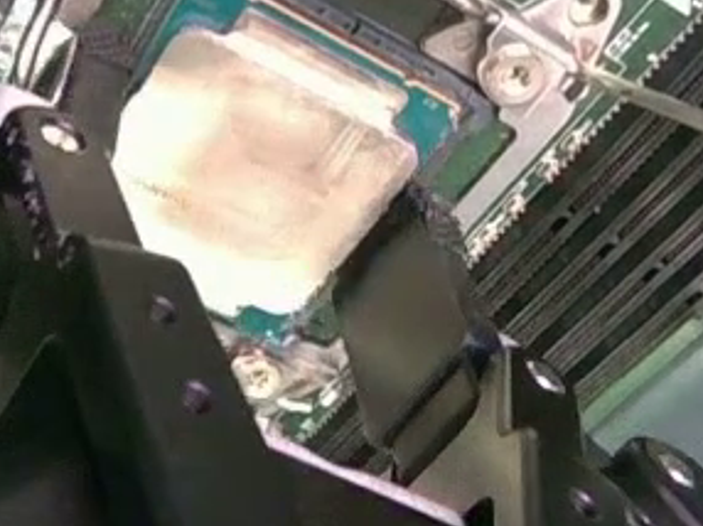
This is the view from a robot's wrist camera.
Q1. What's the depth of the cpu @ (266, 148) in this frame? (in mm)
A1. 143 millimetres

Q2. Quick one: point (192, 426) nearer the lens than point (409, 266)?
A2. Yes

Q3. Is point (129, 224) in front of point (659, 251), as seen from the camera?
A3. Yes

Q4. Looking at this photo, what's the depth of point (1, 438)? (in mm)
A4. 90 millimetres

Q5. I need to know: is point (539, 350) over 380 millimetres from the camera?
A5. No

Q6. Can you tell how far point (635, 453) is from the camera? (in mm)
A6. 121 millimetres

